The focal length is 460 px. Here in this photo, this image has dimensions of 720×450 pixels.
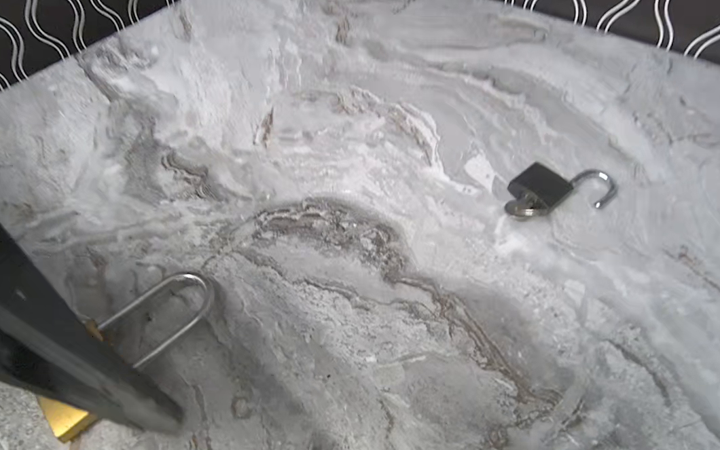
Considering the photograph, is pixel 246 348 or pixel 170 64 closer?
pixel 246 348

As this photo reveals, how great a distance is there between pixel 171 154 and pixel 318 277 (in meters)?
0.188

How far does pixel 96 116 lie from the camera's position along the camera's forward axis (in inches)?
17.06

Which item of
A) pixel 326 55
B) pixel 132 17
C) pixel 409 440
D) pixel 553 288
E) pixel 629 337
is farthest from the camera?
pixel 132 17

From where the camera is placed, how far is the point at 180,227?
0.334 metres

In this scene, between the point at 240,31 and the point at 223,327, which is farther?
the point at 240,31

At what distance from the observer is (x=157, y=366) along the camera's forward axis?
0.260 metres

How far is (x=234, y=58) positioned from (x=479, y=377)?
393 millimetres

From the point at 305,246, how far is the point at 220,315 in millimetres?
73

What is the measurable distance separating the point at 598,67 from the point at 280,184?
0.298 meters

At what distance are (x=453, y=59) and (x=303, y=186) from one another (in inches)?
8.11

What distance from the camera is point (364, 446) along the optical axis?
0.230 metres

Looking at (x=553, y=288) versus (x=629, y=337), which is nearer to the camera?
(x=629, y=337)

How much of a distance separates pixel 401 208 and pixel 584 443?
17.5 cm

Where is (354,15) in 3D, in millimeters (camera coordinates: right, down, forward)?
(-10, -218, 530)

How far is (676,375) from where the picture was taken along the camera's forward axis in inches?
9.90

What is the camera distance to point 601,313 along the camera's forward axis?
0.276m

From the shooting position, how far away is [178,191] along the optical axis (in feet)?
1.178

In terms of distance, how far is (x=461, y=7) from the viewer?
52.5 centimetres

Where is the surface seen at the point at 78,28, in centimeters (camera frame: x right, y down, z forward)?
(-36.6, -23.8, 57.1)

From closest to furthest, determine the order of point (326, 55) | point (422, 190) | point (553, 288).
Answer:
point (553, 288)
point (422, 190)
point (326, 55)

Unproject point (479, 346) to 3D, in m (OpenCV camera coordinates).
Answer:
(0.066, 0.066, 0.264)

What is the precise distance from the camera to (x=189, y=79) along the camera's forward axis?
46.6 centimetres
